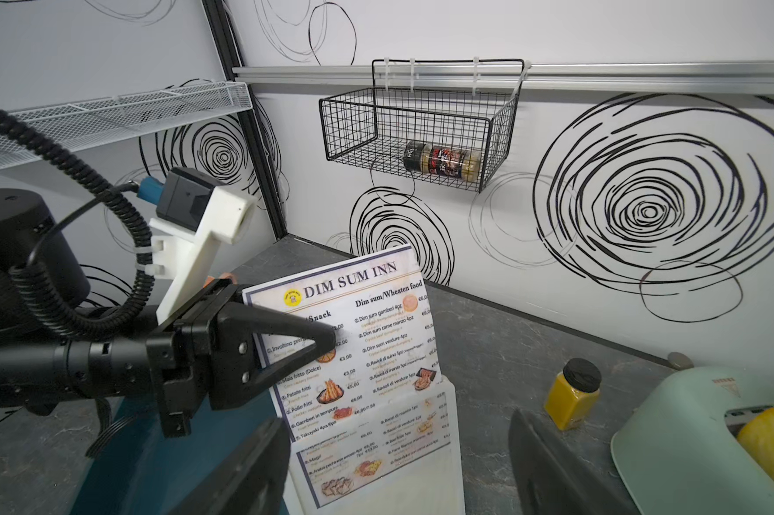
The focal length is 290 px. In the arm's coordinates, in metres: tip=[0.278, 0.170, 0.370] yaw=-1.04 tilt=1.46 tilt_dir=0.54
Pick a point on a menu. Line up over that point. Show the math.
Menu: at (364, 295)
Going straight down, the gripper lands: below the picture
Error right in the picture ≈ -0.034 m
Error up in the picture ≈ 0.138 m
Picture right, in the arm's axes = (cos(yaw), sin(yaw)) = (cos(-1.04), sin(-1.04)) = (0.506, -0.862)
Picture up, in the arm's axes = (-sin(yaw), cos(yaw)) = (0.862, 0.506)
Move = error right × picture right + error up × picture up = -0.034 × (0.506, -0.862) + 0.138 × (0.862, 0.506) = (0.102, 0.099) m
Goal = tip + move = (0.278, 0.170) + (0.102, 0.099) = (0.380, 0.269) m
Distance to move = √(0.102² + 0.099²) = 0.142 m
Lined up before moving (within 0.02 m)? 0.142 ≥ 0.02, so no
